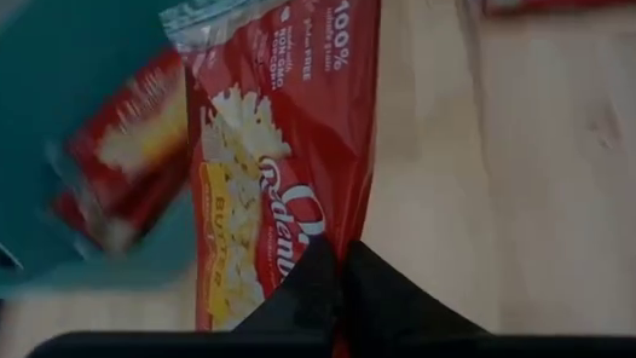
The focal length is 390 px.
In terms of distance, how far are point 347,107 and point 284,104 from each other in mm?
21

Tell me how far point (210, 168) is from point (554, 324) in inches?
9.05

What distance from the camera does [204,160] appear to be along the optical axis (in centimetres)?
13.7

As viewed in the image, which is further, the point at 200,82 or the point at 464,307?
the point at 464,307

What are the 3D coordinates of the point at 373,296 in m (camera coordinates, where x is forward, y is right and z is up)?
(0.072, 0.010, -0.022)

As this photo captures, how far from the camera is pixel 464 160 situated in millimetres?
294

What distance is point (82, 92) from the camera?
321mm

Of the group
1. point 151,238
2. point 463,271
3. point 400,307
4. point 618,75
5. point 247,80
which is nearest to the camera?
point 400,307

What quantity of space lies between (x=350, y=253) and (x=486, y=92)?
0.877ft

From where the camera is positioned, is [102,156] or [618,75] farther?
[618,75]

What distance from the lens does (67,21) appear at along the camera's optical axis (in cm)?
29.3

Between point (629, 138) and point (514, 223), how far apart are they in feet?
0.341

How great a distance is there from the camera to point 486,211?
27.6 centimetres

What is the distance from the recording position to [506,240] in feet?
0.871

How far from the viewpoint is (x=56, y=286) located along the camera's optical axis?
0.203 m

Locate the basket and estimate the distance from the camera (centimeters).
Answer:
[25, 115], 29.2 centimeters

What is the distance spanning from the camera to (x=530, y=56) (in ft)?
1.054

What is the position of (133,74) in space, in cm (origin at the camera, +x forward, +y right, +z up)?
(35.0, -16.7, 9.4)
